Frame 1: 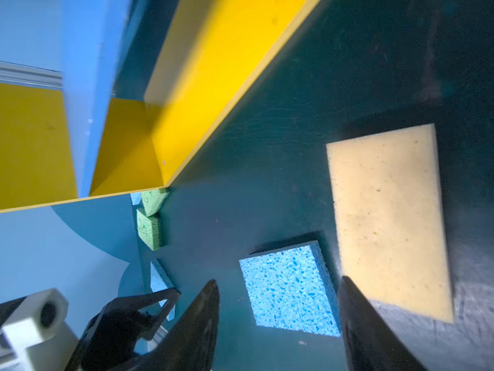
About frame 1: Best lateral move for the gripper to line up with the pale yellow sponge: right.
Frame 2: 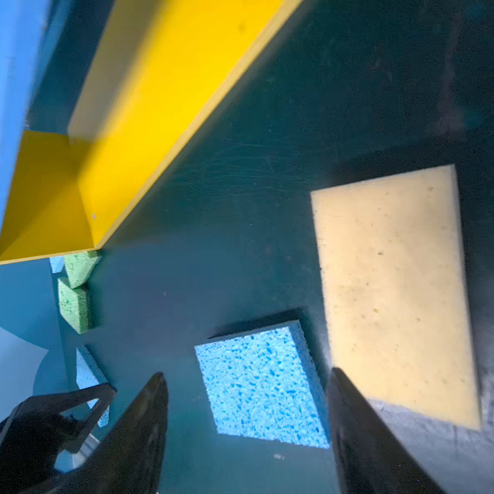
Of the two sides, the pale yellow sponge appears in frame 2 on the right.
